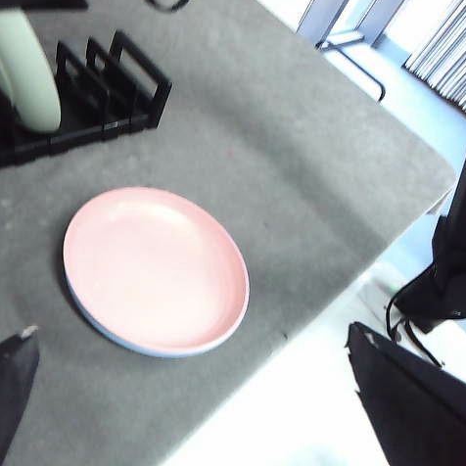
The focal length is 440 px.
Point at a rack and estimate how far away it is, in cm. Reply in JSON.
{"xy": [99, 94], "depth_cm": 55.8}
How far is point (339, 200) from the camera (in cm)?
69.5
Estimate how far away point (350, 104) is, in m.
0.908
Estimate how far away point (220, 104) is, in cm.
74.1
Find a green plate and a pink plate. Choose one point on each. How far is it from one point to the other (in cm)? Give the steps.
Green plate: at (10, 56), depth ~ 38.5 cm
Pink plate: at (152, 266), depth ~ 48.7 cm
Offset across the image ~ 22.0 cm
Depth offset = 48.7 - 38.5 = 10.2 cm
Distance = sqrt(offset across the image**2 + depth offset**2) = sqrt(22.0**2 + 10.2**2) = 24.2 cm
